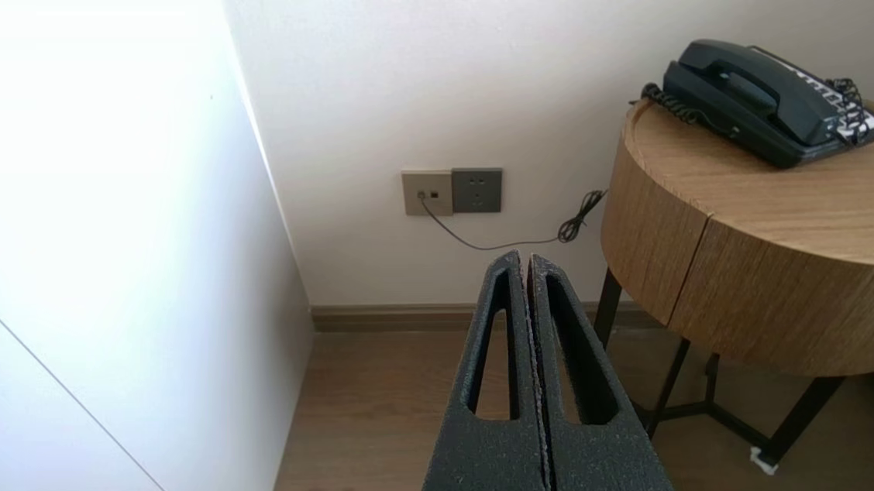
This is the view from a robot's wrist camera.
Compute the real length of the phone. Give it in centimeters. 23.0 centimetres
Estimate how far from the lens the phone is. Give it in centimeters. 51.4 centimetres
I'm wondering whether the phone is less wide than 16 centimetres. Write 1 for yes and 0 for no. 1
